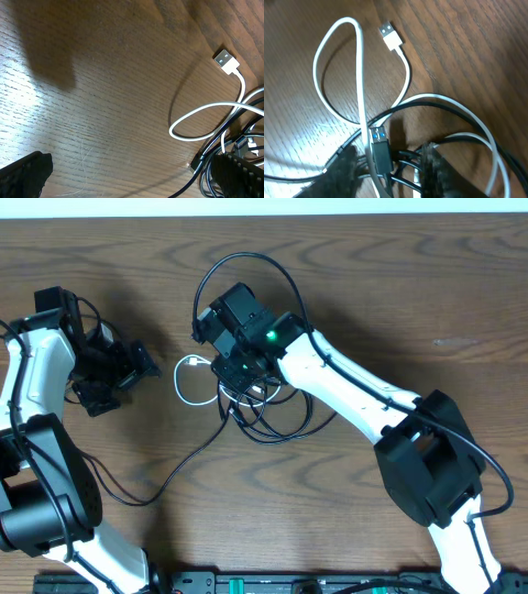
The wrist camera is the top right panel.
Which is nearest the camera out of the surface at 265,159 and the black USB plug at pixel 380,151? The black USB plug at pixel 380,151.
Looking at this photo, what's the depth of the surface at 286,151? Around 177 mm.
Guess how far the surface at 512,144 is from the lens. Around 164 mm.
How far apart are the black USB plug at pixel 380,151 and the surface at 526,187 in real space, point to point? Around 131 mm.
